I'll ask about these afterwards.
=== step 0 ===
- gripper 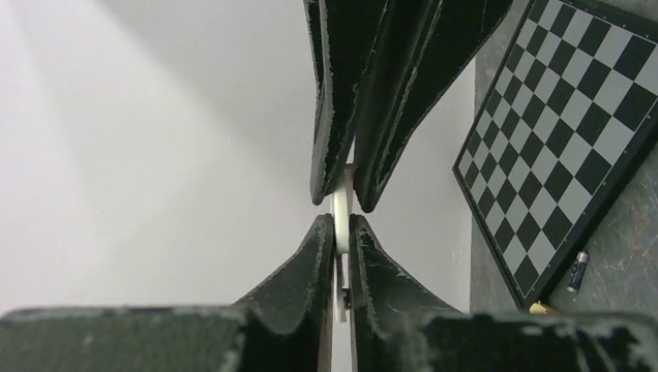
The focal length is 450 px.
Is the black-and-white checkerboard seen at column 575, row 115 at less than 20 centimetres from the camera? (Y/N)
N.
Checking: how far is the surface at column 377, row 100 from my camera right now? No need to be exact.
About 13 centimetres from the camera.
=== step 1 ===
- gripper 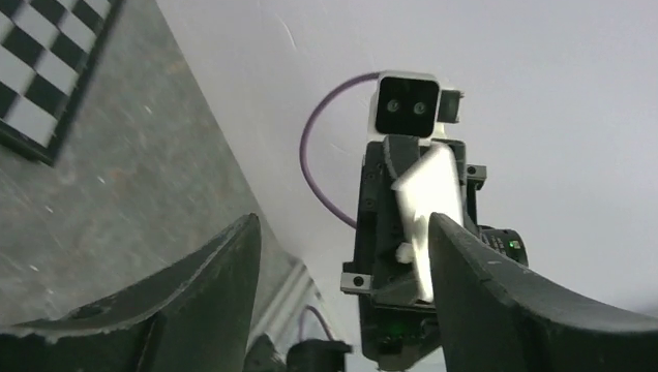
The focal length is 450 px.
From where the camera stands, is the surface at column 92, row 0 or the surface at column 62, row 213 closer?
The surface at column 62, row 213 sits closer.
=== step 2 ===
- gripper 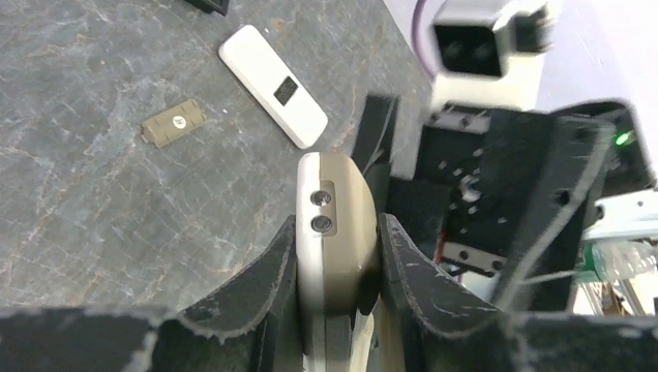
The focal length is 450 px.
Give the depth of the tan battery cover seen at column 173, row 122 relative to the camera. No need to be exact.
The tan battery cover seen at column 173, row 122 sits about 38 centimetres away.
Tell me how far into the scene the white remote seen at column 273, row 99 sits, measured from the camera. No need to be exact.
About 45 centimetres from the camera.
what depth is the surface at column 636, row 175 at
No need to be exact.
Somewhere near 27 centimetres.
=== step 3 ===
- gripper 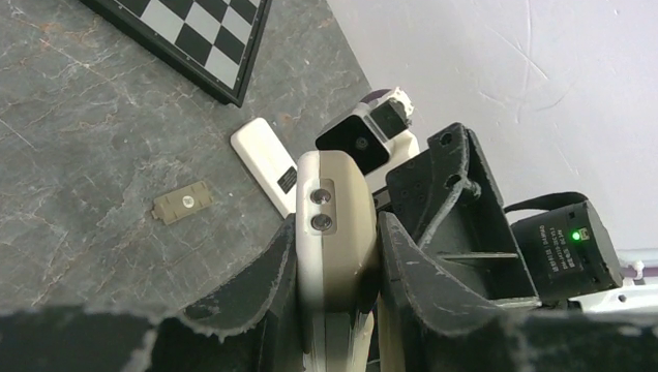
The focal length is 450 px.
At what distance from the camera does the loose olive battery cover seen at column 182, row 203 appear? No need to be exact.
Roughly 40 centimetres.
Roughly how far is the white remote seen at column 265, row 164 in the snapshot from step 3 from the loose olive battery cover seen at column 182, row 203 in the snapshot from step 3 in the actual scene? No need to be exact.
Estimated: 10 centimetres.
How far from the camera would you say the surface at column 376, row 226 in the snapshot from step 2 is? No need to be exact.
It's roughly 13 centimetres from the lens.
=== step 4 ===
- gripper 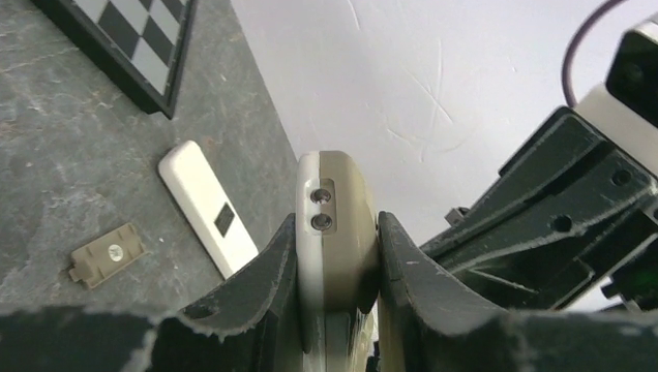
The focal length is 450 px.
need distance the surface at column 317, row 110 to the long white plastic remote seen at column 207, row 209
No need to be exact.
I get 38 centimetres.
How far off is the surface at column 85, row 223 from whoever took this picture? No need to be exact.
Depth: 28 centimetres.
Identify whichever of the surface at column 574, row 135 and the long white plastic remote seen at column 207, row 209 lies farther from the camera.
The long white plastic remote seen at column 207, row 209 is deeper.
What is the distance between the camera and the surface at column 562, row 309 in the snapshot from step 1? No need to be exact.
About 7 centimetres.
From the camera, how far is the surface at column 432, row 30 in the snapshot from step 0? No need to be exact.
Its depth is about 12 centimetres.
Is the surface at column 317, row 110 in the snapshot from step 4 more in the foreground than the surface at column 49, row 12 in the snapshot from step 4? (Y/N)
N.
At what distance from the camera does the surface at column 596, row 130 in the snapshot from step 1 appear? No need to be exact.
About 64 centimetres from the camera.
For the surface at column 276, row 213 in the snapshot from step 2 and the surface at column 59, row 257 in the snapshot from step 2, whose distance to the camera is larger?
The farther one is the surface at column 276, row 213 in the snapshot from step 2.
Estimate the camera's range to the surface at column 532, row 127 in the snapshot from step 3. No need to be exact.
Estimated at 69 centimetres.
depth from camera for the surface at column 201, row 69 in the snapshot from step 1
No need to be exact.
Close to 75 centimetres.
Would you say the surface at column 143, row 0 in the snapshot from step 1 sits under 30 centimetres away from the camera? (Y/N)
N.
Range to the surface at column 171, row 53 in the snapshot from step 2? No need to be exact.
The camera is 39 centimetres from the surface at column 171, row 53 in the snapshot from step 2.
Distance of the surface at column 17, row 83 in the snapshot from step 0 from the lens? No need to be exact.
It's 63 centimetres away.
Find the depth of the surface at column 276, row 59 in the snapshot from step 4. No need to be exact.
The surface at column 276, row 59 in the snapshot from step 4 sits about 71 centimetres away.
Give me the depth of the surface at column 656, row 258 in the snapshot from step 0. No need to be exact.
It's 36 centimetres away.
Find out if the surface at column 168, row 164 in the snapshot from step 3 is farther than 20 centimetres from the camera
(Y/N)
Y.
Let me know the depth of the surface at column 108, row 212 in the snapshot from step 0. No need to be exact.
About 62 centimetres.
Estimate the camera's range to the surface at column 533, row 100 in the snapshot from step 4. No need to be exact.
It's 68 centimetres away.
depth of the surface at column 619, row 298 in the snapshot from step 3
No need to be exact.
Its depth is about 35 centimetres.
